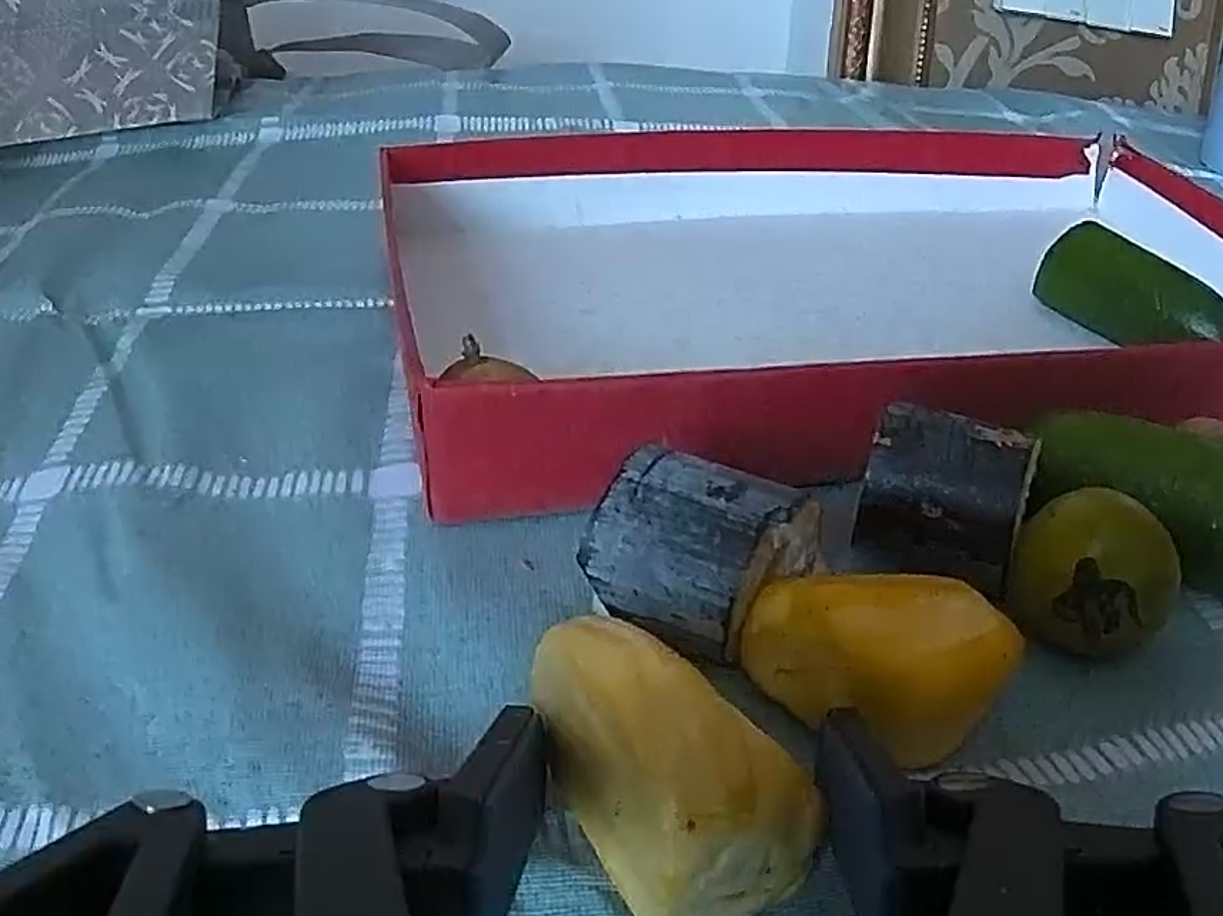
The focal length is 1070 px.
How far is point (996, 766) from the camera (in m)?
0.180
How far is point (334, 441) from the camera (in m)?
0.257
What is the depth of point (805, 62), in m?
0.804
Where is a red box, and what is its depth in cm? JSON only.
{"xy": [727, 296], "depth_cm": 33.8}
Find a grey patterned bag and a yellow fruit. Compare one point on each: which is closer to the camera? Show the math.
Grey patterned bag: at (29, 24), depth ≈ 44.5 cm
Yellow fruit: at (916, 657), depth ≈ 16.9 cm
Comparison: 16.9 < 44.5
Closer to the camera: yellow fruit
